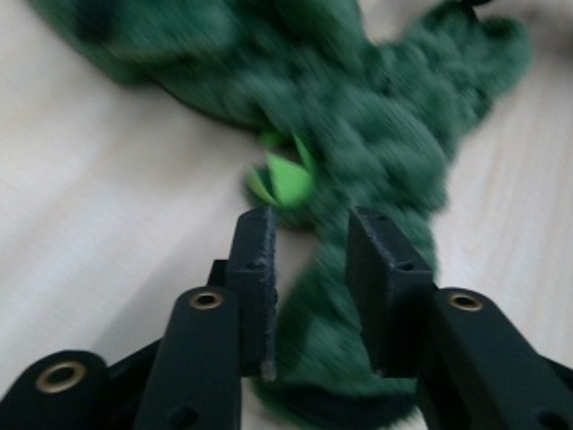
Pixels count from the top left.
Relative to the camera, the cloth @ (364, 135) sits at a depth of 14.9 centimetres.
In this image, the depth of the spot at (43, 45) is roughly 17.2 centimetres.
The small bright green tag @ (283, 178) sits 14.9 centimetres from the camera.
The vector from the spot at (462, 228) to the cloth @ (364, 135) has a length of 7.2 centimetres.
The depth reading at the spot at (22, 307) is 12.4 centimetres.
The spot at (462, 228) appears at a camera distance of 18.2 centimetres.
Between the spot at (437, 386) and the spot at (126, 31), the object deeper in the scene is the spot at (126, 31).
